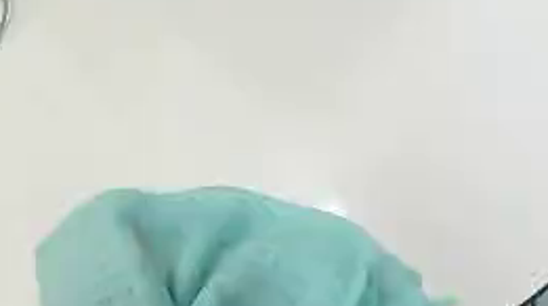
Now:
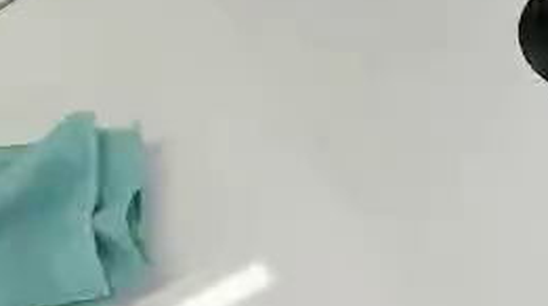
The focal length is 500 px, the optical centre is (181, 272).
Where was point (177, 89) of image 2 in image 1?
[140, 78]
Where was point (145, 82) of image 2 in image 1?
[114, 81]
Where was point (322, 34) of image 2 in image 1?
out of view
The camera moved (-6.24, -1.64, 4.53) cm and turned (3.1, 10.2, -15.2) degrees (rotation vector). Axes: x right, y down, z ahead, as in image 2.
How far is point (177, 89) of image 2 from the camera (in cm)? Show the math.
Same point in image 1: (140, 78)
Lens distortion: small
Corrected for the turn = (140, 78) rotated by (-3.1, -10.2, 15.2) degrees = (101, 89)
Parallax in x = 101 - 177 = -76 px
Pixels from centre = 101 - 181 = -80 px
Depth = (focal length * move right - pixels from centre * move ahead) / parallax = (500 * (-6.24) - (-80) * 4.53) / (-76) = (-3120 - (-362.4)) / (-76) = -2757.6 / (-76) = 36.3 cm
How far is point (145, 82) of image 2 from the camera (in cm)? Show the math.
Same point in image 1: (114, 81)
Lens distortion: small
Corrected for the turn = (114, 81) rotated by (-3.1, -10.2, 15.2) degrees = (74, 83)
Parallax in x = 74 - 145 = -71 px
Pixels from centre = 74 - 181 = -107 px
Depth = (focal length * move right - pixels from centre * move ahead) / parallax = (500 * (-6.24) - (-107) * 4.53) / (-71) = (-3120 - (-484.71)) / (-71) = -2635.29 / (-71) = 37.1 cm
